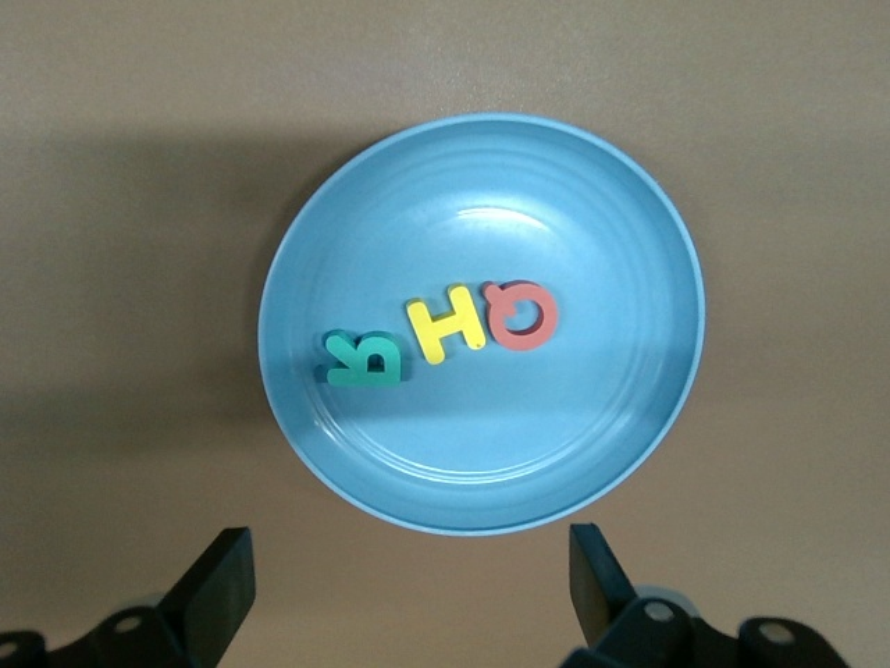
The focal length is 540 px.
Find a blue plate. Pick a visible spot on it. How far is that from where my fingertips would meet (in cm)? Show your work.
Where the fingertips would meet: pixel (412, 532), depth ≈ 16.4 cm
Blue plate: pixel (481, 459), depth ≈ 27.7 cm
Ahead = object depth - fingertip depth = 27.7 - 16.4 = 11.3 cm
Right of the fingertips ≈ 2.8 cm
Down from the fingertips ≈ 0.4 cm
Straight-line distance = √(ahead² + right² + down²) = √(11.3² + 2.8² + 0.4²) = 11.6 cm
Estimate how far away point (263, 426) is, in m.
0.267
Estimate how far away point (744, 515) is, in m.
0.313
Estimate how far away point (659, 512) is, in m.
0.306
